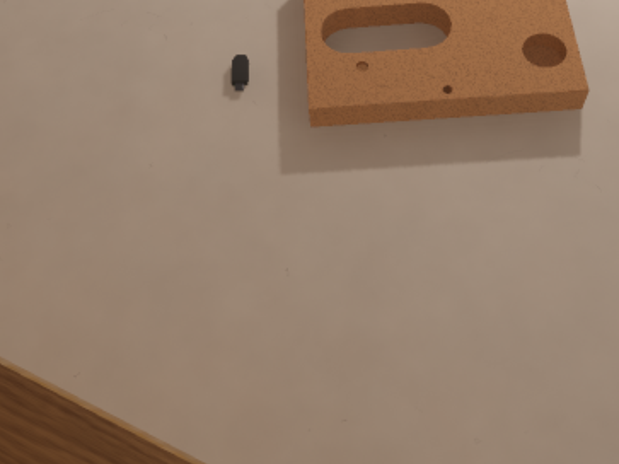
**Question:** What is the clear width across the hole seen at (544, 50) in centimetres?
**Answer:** 3 cm.

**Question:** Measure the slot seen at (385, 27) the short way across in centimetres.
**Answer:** 5 cm.

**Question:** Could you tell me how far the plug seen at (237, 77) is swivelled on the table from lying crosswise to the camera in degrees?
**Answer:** 90 degrees.

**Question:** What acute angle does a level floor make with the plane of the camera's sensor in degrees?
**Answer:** 26 degrees.

